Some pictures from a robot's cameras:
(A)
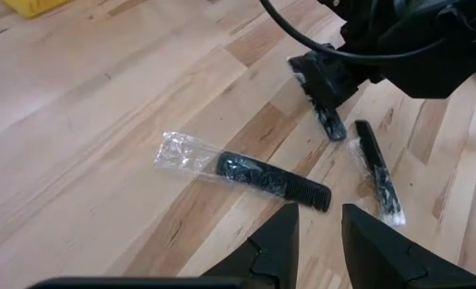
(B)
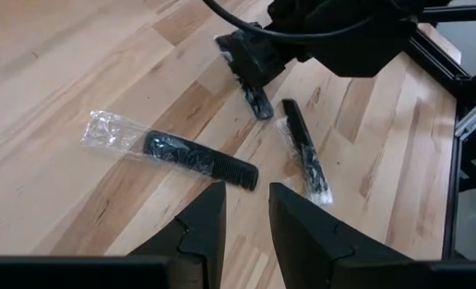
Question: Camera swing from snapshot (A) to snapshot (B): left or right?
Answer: right

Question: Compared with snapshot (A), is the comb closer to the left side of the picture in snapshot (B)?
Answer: yes

